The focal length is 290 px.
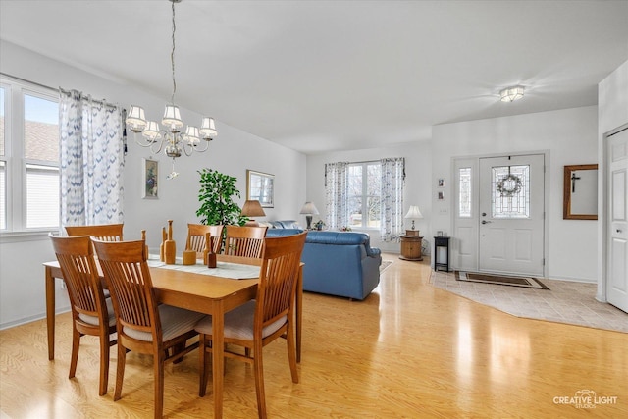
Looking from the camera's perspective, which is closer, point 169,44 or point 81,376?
point 81,376

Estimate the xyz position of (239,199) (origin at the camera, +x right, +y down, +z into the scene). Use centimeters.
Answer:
(-146, -19, 573)

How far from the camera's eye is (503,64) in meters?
3.11

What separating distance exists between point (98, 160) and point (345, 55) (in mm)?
3036

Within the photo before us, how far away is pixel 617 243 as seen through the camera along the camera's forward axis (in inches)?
130

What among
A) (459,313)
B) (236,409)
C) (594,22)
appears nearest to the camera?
(236,409)

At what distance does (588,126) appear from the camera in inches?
175

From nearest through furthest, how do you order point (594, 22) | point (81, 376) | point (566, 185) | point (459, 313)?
point (81, 376), point (594, 22), point (459, 313), point (566, 185)

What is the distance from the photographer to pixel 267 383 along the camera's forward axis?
1972 millimetres

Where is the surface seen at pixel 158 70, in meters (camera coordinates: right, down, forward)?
(-1.76, -1.58, 3.29)

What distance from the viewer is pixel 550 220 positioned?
15.3ft

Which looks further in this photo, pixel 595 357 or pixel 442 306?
pixel 442 306

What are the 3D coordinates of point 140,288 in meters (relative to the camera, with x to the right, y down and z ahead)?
(-0.93, 0.42, 1.57)

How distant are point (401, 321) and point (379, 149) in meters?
5.37

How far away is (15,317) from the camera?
2.83 meters

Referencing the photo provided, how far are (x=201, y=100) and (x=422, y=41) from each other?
303 centimetres

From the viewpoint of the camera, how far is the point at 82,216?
3.16m

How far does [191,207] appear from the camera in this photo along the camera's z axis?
4.70 meters

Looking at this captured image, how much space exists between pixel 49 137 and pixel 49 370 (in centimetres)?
235

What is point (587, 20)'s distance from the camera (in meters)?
2.38

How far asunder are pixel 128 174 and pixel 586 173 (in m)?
6.61

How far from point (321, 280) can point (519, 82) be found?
350cm

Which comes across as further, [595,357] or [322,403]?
[595,357]
